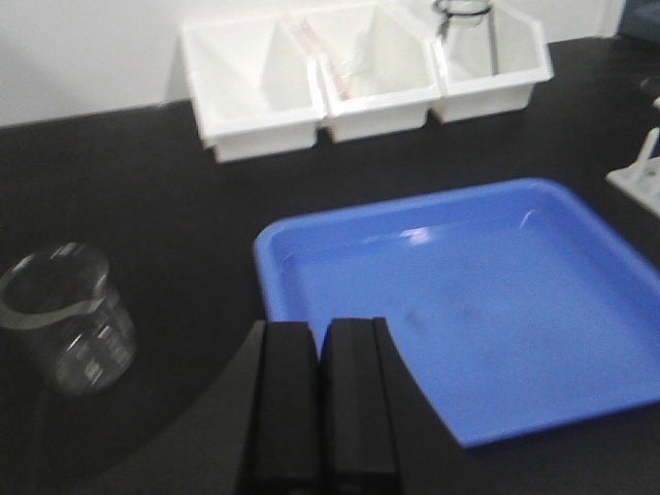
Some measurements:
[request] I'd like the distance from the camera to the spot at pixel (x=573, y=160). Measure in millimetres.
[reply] 630 millimetres
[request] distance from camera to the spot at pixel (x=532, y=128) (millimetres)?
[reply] 697 millimetres
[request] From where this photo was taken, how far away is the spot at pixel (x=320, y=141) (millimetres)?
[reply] 693 millimetres
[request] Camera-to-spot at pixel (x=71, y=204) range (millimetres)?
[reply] 613 millimetres
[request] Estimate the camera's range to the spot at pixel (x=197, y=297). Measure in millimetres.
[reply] 484 millimetres
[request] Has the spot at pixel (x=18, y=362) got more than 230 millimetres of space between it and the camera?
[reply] yes
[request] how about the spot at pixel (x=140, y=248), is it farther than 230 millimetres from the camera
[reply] yes
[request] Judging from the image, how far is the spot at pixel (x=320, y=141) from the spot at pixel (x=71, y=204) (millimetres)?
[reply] 321 millimetres
